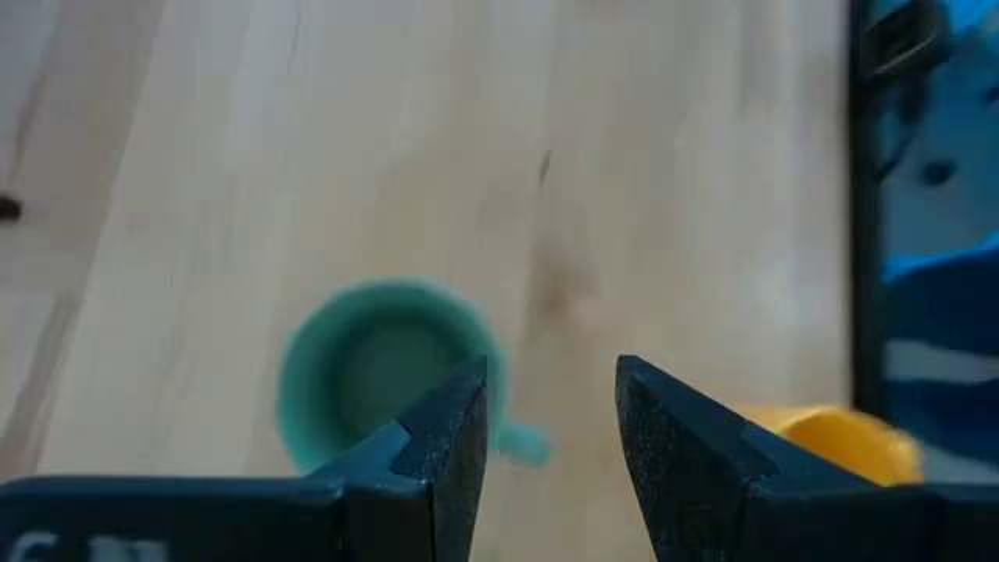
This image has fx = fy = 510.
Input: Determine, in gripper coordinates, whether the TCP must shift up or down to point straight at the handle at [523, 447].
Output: Move the gripper down.
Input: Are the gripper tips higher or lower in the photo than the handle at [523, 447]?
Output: The gripper tips are higher in the photo.
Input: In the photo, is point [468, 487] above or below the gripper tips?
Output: In the photo, point [468, 487] is below the gripper tips.
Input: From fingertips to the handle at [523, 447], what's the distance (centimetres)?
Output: 21 centimetres in a straight line.
